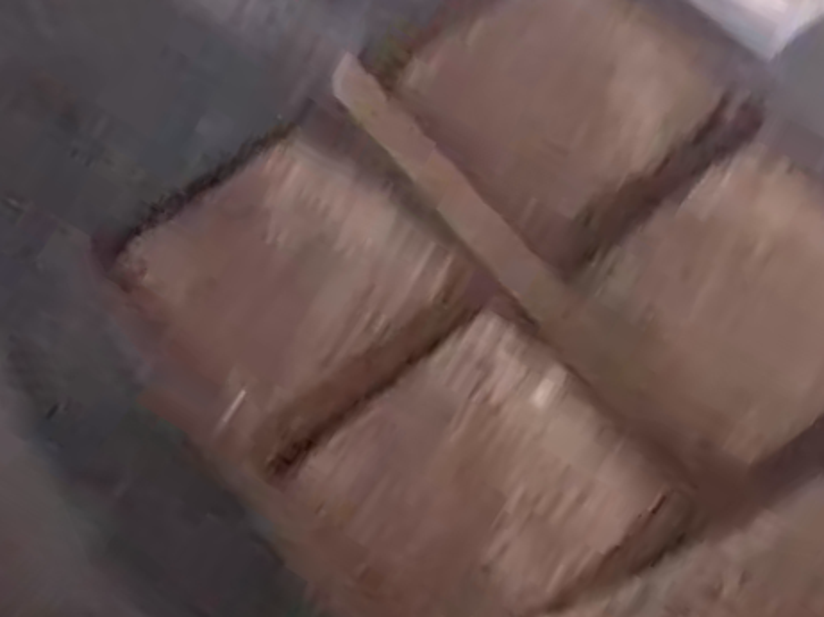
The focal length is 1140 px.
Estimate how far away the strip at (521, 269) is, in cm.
74.6
